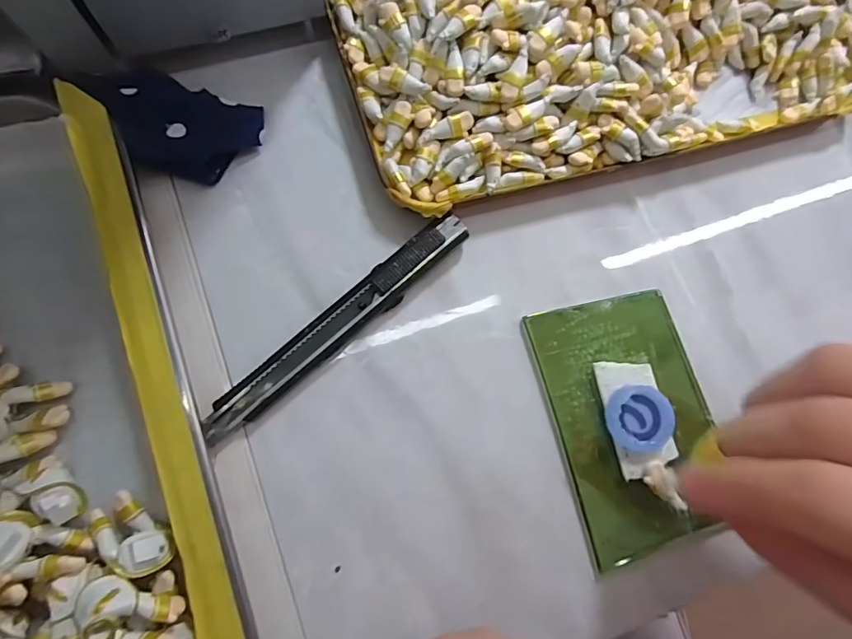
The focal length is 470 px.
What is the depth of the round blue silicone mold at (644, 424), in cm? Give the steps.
Opposite edges: (605, 420), (675, 420)
Actual size parallel to the image plane ≈ 2.9 cm
Apparent size = 675 − 605 = 70 px
Depth = focal length × actual size / apparent size = 470 × 2.9 / 70 = 19.5 cm
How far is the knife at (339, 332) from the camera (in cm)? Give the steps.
Opposite edges: (203, 437), (461, 222)
Actual size parallel to the image plane ≈ 13.7 cm
Apparent size = √((461 − 203)² + (437 − 222)²) = 336 px
Depth = focal length × actual size / apparent size = 470 × 13.7 / 336 = 19.2 cm
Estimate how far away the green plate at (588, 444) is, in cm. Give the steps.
Opposite edges: (593, 301), (670, 543)
Actual size parallel to the image plane ≈ 10.5 cm
Apparent size = √((670 − 593)² + (543 − 301)²) = 254 px
Depth = focal length × actual size / apparent size = 470 × 10.5 / 254 = 19.4 cm
